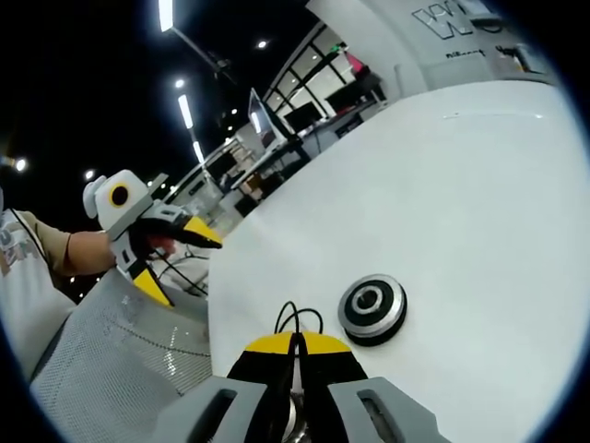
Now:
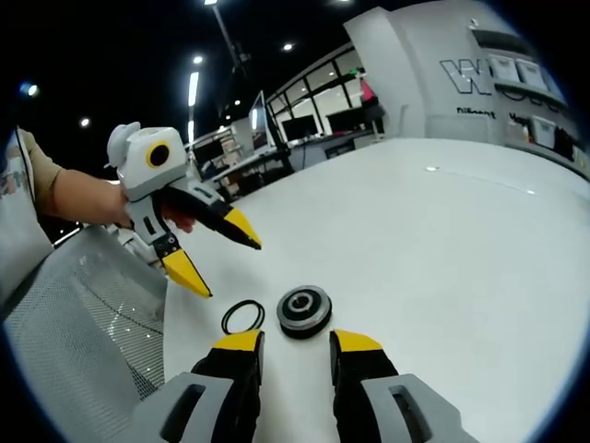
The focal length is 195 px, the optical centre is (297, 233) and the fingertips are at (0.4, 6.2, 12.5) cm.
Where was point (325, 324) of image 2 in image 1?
[402, 322]
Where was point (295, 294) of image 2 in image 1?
[358, 290]
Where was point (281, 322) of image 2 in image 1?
[346, 329]
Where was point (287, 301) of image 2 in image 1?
[349, 301]
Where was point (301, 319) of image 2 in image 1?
[373, 323]
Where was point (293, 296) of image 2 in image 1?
[356, 293]
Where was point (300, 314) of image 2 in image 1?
[370, 316]
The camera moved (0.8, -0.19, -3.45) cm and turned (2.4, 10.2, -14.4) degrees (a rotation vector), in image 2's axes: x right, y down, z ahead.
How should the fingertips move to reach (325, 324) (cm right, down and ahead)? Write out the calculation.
Match in image 1: (402, 322)
Lens distortion: too large to triangulate
Estimated depth ≈ 13.3 cm
Right of the camera ≈ 2.1 cm
Down from the camera ≈ 6.8 cm
From the fingertips = (right, down, depth) − fingertips = (2.1, 6.8, 13.3) − (0.4, 6.2, 12.5) = (1.7, 0.6, 0.8) cm
If I closed now, would that point be between the fingertips? maybe
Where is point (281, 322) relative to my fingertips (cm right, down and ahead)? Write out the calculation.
Match in image 1: (346, 329)
Lens distortion: too large to triangulate
Estimated depth ≈ 13.8 cm
Right of the camera ≈ -1.2 cm
Down from the camera ≈ 6.8 cm
From the fingertips = (right, down, depth) − fingertips = (-1.2, 6.8, 13.8) − (0.4, 6.2, 12.5) = (-1.6, 0.6, 1.3) cm
If I closed now, would that point be between the fingertips? maybe
